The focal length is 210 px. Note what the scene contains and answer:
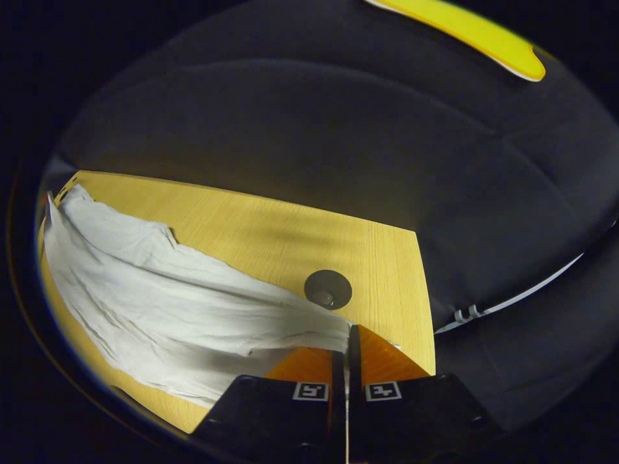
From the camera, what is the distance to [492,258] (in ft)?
0.76

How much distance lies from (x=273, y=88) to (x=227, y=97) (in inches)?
1.94

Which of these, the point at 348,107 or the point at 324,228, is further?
the point at 324,228

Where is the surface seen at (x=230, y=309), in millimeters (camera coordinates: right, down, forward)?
(-82, 85, 183)

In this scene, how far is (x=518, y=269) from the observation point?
0.20 meters

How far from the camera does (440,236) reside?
0.908ft

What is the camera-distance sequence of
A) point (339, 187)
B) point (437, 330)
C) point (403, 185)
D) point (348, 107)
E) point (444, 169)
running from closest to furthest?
point (348, 107), point (444, 169), point (403, 185), point (339, 187), point (437, 330)

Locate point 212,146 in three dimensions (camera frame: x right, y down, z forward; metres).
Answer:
(-0.123, -0.116, 0.212)

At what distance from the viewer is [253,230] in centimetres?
27.9

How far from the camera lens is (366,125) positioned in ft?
0.52

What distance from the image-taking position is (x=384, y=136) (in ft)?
0.54

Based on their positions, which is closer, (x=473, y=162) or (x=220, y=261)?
(x=473, y=162)

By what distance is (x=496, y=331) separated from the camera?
21.5 cm

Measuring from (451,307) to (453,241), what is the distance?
21.2 centimetres

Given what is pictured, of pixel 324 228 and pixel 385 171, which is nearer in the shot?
pixel 385 171

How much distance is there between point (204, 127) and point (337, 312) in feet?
0.92

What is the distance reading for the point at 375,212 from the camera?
286mm

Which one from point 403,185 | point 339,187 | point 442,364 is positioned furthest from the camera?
point 442,364

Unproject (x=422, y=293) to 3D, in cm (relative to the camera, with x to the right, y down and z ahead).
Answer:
(14.9, 9.4, 23.4)

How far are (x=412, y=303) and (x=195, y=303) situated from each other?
0.25m

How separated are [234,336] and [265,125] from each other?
231 millimetres

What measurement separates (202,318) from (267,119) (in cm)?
22.7

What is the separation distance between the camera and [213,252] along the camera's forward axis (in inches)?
9.74
